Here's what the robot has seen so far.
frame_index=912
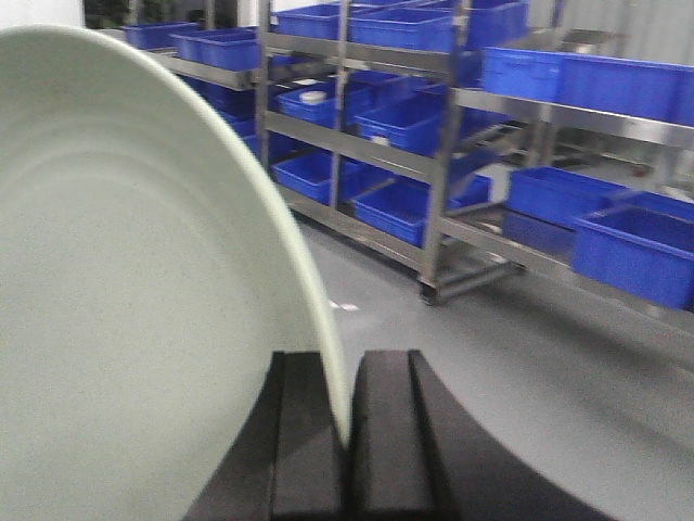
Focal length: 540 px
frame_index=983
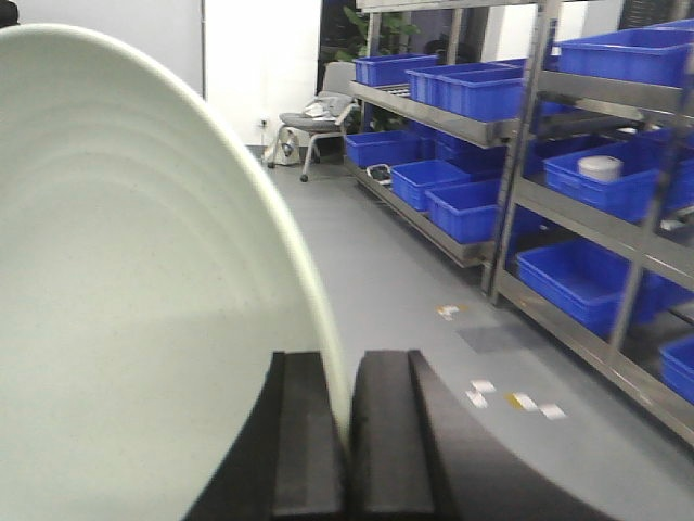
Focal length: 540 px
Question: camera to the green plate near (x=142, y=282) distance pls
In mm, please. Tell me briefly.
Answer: I'd estimate 156 mm.

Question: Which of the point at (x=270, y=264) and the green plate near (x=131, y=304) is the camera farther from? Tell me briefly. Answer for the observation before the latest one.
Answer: Looks like the green plate near (x=131, y=304).

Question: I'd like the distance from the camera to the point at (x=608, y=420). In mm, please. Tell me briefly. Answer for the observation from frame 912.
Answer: Looks like 1669 mm.

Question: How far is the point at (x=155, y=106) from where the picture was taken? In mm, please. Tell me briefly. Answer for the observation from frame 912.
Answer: The point at (x=155, y=106) sits about 134 mm away.

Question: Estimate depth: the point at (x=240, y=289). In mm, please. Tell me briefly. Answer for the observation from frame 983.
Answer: Around 138 mm.

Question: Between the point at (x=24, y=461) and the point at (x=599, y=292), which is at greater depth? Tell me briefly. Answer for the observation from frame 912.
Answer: Looks like the point at (x=599, y=292).

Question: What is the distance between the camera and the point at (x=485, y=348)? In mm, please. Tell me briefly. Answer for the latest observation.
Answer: Around 2022 mm.

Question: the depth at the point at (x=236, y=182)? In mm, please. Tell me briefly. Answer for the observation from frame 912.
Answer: 126 mm from the camera.

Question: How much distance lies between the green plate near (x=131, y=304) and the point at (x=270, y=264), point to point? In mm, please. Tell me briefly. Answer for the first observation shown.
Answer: Somewhere around 54 mm.

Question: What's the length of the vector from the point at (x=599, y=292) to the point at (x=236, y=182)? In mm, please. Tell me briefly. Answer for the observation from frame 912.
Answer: Approximately 1796 mm.

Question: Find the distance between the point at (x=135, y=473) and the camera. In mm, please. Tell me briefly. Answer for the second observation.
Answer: 158 mm, roughly.

